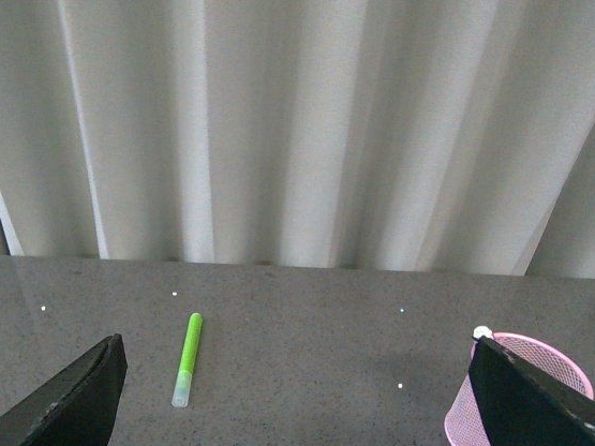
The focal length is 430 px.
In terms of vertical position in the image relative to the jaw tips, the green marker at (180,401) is further down.
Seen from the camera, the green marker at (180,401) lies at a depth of 42.8 centimeters.
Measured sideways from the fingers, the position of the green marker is 8.3 centimeters to the left.
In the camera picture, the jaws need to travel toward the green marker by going down.
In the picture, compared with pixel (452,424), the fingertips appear higher.
